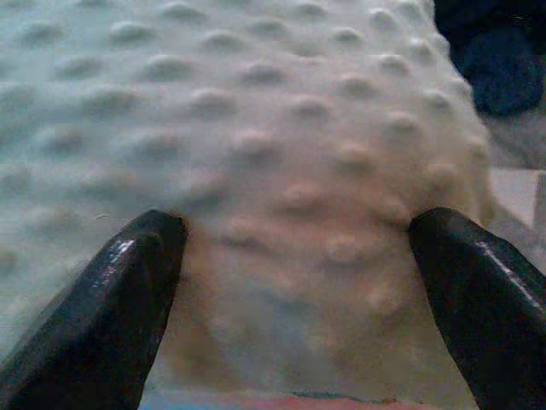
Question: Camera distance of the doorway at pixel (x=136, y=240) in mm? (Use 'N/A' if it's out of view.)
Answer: N/A

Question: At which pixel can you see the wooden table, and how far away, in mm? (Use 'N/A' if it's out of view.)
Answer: N/A

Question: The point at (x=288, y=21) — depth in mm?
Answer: 117 mm

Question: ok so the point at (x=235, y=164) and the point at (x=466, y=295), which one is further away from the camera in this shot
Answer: the point at (x=235, y=164)

